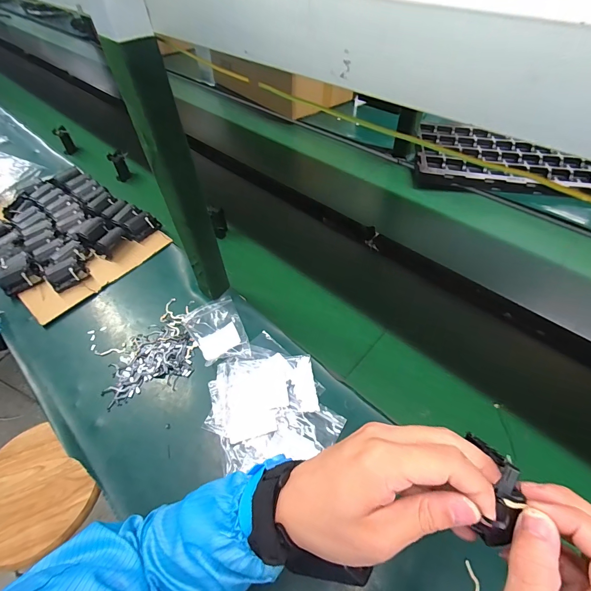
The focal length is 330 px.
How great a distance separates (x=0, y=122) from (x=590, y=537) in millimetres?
1687

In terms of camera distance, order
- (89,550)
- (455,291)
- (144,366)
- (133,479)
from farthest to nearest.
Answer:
(455,291)
(144,366)
(133,479)
(89,550)

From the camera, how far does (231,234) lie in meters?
0.771

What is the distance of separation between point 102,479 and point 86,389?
0.496 feet

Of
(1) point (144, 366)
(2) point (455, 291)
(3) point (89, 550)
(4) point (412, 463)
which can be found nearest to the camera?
(4) point (412, 463)

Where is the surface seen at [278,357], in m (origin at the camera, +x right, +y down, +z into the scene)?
(-0.029, 0.104, 0.549)

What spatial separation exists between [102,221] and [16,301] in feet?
0.758

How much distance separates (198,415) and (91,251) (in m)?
0.452

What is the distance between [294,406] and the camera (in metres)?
0.496

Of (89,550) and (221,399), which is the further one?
(221,399)

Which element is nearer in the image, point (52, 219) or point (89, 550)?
point (89, 550)

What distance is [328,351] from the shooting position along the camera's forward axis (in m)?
0.559

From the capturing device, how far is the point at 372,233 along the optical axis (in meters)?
0.751

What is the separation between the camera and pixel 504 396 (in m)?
0.616

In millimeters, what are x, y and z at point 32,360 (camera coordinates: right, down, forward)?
(-450, 112, 563)

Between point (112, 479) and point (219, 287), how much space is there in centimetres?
32.9

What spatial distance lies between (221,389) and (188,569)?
9.74 inches

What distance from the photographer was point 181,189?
0.443 meters

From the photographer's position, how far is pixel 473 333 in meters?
0.648

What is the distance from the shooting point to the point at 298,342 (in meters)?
0.569

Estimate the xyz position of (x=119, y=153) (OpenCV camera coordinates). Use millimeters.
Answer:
(-465, -375, 872)

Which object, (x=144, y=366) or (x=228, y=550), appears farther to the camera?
(x=144, y=366)

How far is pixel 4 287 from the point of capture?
2.122 ft
